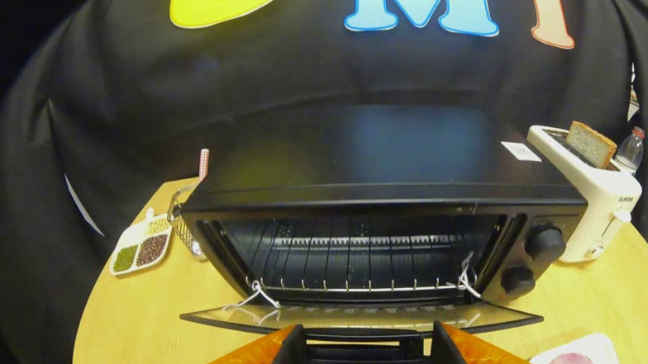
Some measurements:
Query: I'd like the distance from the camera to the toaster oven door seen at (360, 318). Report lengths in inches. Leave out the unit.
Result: 9
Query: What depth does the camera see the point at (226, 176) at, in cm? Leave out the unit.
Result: 23
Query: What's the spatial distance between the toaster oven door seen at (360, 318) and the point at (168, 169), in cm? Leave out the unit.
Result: 67
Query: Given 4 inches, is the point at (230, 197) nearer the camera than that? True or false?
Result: false
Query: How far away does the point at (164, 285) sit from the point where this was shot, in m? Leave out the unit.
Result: 0.34
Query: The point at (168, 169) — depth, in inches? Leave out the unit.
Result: 26
